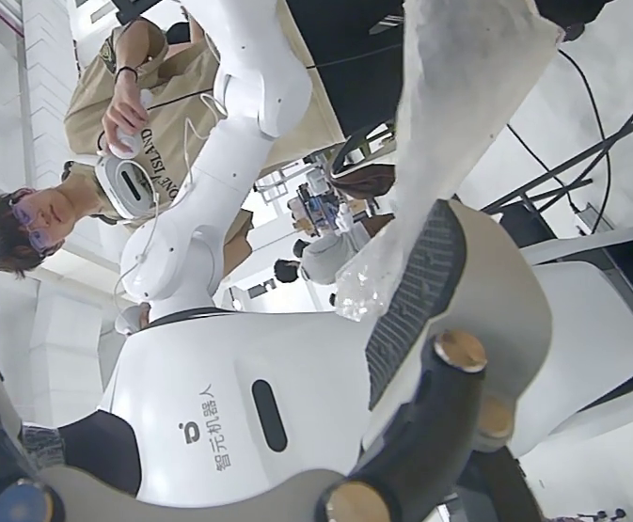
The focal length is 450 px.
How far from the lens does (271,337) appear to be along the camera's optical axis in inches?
19.77

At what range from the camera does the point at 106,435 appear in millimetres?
464

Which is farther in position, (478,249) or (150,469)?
(150,469)

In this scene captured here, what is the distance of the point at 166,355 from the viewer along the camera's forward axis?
18.99 inches

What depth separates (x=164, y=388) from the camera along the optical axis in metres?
0.465

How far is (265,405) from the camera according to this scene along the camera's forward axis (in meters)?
0.463

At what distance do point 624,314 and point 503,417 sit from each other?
0.580m

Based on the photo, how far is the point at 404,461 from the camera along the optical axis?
0.238 ft

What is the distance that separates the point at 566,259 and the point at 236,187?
1.397 feet

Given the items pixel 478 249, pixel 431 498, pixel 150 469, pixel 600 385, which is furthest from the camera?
pixel 600 385

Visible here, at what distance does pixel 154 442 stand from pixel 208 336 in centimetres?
11.2

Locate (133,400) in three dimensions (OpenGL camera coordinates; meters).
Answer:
(-0.196, -0.153, -0.478)

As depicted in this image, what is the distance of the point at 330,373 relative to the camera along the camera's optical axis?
0.499 meters

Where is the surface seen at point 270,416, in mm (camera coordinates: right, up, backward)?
(-48, -150, -460)

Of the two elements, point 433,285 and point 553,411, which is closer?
point 433,285

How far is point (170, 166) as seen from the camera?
903 millimetres

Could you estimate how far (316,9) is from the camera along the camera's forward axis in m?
0.833

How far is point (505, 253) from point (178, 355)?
43.6 centimetres

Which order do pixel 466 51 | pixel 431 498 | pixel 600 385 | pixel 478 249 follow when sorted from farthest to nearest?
pixel 600 385 → pixel 466 51 → pixel 478 249 → pixel 431 498

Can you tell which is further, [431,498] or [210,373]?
[210,373]

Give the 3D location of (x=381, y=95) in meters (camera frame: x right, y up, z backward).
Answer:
(0.128, 0.318, -0.903)

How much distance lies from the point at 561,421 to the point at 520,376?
1.824 feet

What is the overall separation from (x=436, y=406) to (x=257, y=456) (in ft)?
1.316
